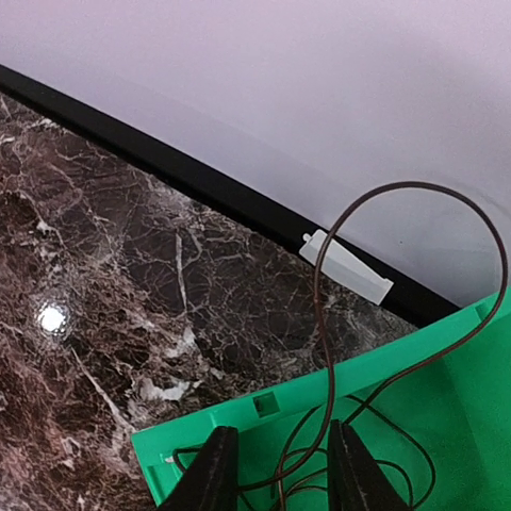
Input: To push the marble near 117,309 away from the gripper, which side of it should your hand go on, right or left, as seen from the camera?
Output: Right.
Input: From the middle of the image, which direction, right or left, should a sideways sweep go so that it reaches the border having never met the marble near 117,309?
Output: Right.
